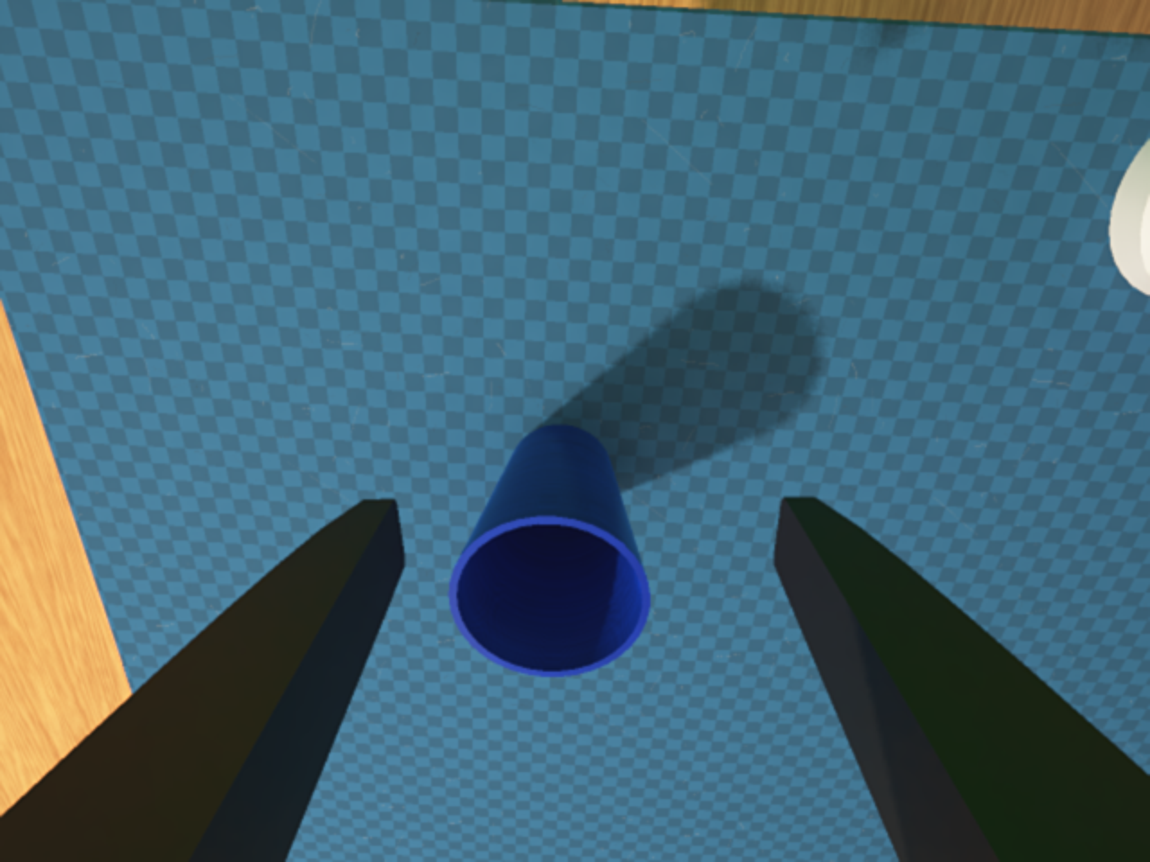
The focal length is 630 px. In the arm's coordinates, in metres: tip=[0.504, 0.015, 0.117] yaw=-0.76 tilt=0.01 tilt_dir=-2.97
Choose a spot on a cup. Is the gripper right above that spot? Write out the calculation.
Cup: at (552, 571)
Where the gripper would land: (588, 313)
Offset right in the image ≈ -0.018 m
Offset up in the image ≈ -0.111 m
Image right, in the arm's axes = (cos(yaw), sin(yaw)) = (cos(-0.76), sin(-0.76)) = (0.725, -0.689)
Image up, in the arm's axes = (-sin(yaw), cos(yaw)) = (0.689, 0.725)
Move = offset right * image right + offset up * image up = -0.018 * (0.725, -0.689) + (-0.111) * (0.689, 0.725) = (-0.090, -0.068) m
Target = tip + move = (0.504, 0.015) + (-0.090, -0.068) = (0.414, -0.053) m
Distance to move = sqrt((-0.090)^2 + (-0.068)^2) = 0.113 m
Lined up (within 0.02 m)? 0.113 >= 0.02, so no
